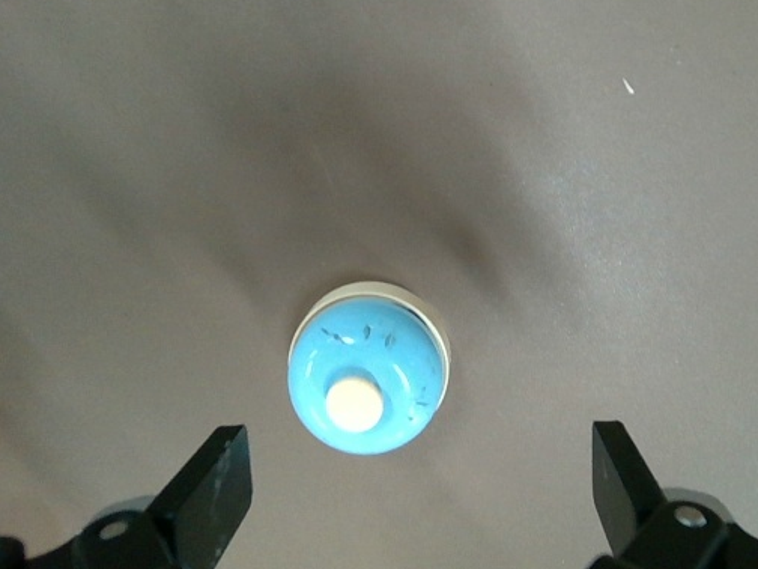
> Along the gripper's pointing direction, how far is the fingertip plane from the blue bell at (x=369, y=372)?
approximately 3.7 centimeters
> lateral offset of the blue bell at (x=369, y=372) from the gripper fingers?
left: 2.0 centimeters
